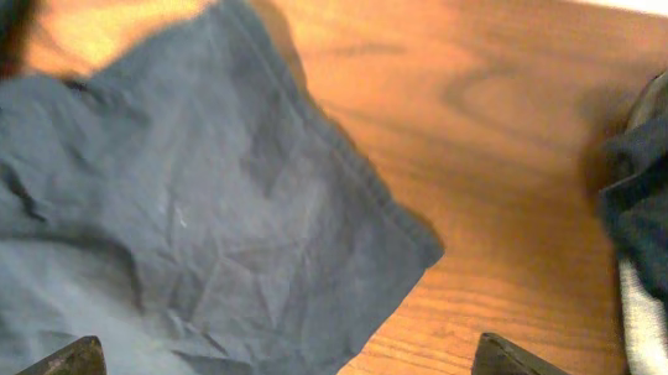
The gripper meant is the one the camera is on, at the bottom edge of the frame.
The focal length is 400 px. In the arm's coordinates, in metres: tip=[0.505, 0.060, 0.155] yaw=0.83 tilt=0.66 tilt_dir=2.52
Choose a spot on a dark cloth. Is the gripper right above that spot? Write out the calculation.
Dark cloth: pixel (650, 248)
Where the gripper would land: (310, 333)
Gap right in the image ≈ 0.177 m
Gap up in the image ≈ 0.047 m
Image right, in the arm's axes = (cos(yaw), sin(yaw)) = (cos(0.83), sin(0.83)) = (0.675, 0.738)
Image up, in the arm's axes = (-sin(yaw), cos(yaw)) = (-0.738, 0.675)
Move = gap right × image right + gap up × image up = 0.177 × (0.675, 0.738) + 0.047 × (-0.738, 0.675) = (0.085, 0.162) m
Goal = tip + move = (0.505, 0.060) + (0.085, 0.162) = (0.590, 0.222) m
Length of the move = √(0.085² + 0.162²) = 0.183 m
Lined up (within 0.02 m)? 0.183 ≥ 0.02, so no
